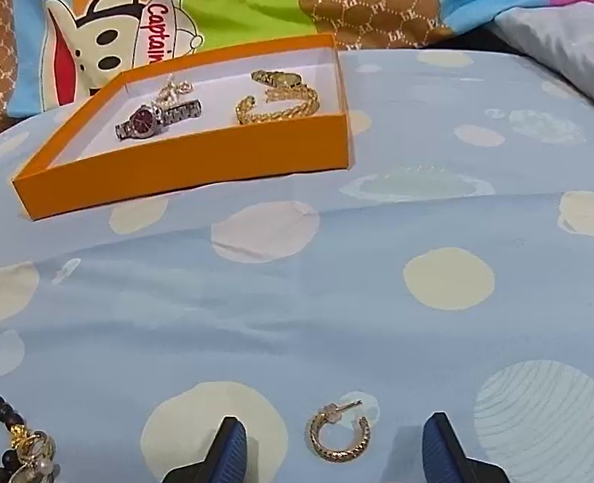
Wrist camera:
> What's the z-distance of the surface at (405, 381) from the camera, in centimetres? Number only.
13.4
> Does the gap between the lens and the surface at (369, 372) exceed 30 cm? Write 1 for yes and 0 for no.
0
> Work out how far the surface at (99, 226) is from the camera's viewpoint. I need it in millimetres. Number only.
235
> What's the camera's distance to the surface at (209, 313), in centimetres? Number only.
17.1
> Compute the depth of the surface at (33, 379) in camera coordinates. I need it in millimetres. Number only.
160
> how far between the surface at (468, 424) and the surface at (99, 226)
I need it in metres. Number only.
0.209
